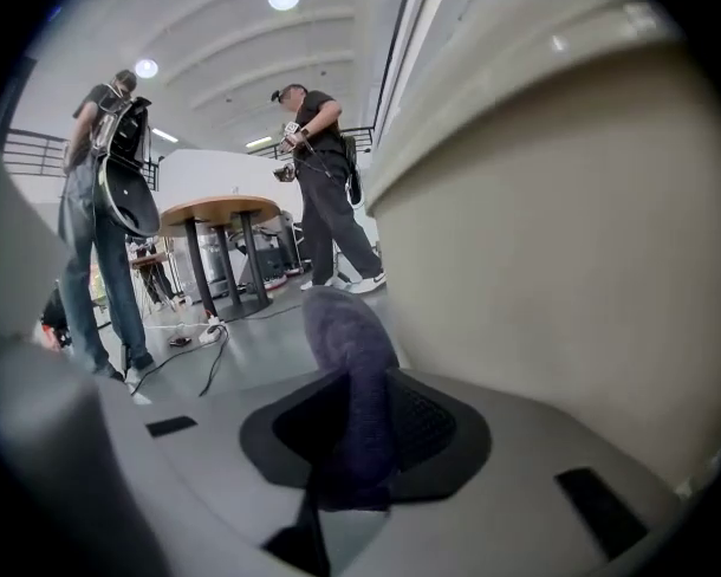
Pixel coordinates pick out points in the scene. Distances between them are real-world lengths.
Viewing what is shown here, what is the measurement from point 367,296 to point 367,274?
16.0 centimetres

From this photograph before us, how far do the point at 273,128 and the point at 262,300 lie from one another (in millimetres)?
7968

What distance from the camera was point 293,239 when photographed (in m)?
2.496

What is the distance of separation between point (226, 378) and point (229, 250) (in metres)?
1.709

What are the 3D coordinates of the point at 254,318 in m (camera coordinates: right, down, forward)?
(-0.674, 0.196, 1.040)

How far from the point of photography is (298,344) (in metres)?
0.687

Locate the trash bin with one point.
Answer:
[552,220]

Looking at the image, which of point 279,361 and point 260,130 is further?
point 260,130

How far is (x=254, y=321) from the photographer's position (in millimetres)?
1003

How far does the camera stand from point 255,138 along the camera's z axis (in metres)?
5.407

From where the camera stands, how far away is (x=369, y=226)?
5.641 m

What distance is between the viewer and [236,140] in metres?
5.011

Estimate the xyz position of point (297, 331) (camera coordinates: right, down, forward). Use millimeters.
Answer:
(-296, 204, 804)

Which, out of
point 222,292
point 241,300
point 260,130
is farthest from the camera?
point 260,130

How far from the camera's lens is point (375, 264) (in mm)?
1210

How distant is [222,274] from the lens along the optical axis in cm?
190.1

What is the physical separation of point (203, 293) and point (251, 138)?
8.278 metres

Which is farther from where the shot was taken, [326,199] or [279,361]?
[326,199]
